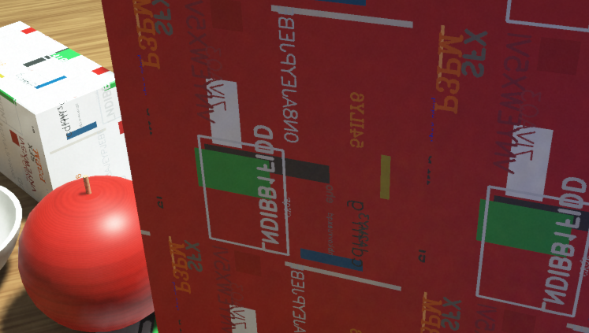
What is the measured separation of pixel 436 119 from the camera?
243 millimetres

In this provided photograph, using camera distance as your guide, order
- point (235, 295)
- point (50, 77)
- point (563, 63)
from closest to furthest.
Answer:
point (563, 63), point (235, 295), point (50, 77)

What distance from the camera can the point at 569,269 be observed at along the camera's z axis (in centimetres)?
25.4

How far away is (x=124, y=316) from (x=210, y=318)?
10.5 centimetres

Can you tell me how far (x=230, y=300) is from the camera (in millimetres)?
316

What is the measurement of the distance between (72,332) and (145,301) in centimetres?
5.7

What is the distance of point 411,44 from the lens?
0.23 metres

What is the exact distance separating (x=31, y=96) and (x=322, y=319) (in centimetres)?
27.8

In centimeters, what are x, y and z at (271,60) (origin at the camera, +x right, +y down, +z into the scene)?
(-0.7, -3.2, 25.3)

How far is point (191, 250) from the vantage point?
0.31 m

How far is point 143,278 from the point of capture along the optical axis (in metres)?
0.41

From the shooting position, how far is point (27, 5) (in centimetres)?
83.0

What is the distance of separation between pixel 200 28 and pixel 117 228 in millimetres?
175

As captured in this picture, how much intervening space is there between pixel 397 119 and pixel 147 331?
0.805ft

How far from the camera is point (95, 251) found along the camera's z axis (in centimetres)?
40.0

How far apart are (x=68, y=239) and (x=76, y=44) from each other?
0.39 m

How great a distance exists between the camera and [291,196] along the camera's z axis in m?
0.28

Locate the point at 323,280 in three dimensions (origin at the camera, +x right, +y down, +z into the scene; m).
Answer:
(0.010, 0.040, 0.294)

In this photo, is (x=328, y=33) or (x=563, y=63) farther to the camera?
(x=328, y=33)

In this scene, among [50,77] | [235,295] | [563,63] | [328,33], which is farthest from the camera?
[50,77]

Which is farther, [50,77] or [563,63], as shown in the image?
[50,77]

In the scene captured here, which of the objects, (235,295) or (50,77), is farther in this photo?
(50,77)

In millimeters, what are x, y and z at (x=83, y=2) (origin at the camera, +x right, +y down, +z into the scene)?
(-206, -160, 830)
